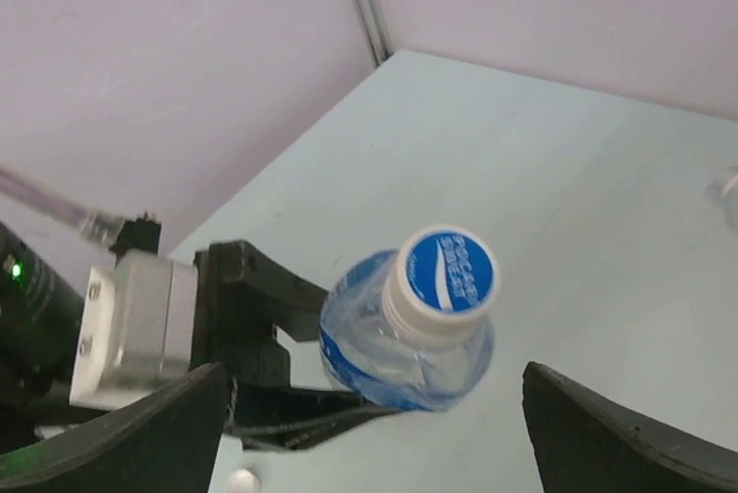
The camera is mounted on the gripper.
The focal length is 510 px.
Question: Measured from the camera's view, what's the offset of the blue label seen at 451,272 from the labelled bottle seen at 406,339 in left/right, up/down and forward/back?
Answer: right 1.1 cm / up 1.9 cm / back 2.2 cm

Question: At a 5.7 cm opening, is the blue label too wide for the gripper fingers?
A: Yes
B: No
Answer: B

